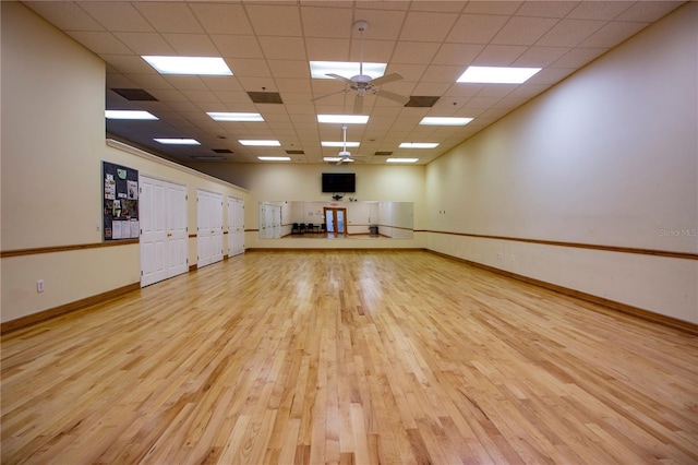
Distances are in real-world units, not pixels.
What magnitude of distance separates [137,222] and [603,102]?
755 cm

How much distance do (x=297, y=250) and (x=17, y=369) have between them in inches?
383

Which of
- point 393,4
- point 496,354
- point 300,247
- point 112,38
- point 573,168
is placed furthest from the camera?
point 300,247

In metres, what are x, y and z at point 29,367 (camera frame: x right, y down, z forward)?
(-2.56, 1.08, 2.47)

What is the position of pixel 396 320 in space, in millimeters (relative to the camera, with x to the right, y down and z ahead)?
(573, 1061, 3713)

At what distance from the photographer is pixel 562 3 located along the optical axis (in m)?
3.38

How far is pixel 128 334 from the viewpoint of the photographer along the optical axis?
10.5 ft

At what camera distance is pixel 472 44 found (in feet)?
13.5

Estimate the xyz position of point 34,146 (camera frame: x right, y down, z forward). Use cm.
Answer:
(-362, -98, 354)

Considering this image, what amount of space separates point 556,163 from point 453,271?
321cm

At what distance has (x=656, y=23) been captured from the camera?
12.1 ft

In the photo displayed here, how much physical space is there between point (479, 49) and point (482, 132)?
400 centimetres

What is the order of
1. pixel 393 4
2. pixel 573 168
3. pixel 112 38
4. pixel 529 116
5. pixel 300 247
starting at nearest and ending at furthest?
pixel 393 4, pixel 112 38, pixel 573 168, pixel 529 116, pixel 300 247

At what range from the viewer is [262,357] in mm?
2684

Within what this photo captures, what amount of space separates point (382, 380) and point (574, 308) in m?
3.44

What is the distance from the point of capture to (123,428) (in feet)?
5.73

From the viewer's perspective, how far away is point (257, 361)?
2.60 metres

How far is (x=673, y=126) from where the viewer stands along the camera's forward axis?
350 centimetres

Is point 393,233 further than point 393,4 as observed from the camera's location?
Yes

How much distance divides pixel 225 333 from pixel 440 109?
19.1 feet

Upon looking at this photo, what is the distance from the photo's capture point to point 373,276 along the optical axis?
6.70m

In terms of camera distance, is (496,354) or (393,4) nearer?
(496,354)
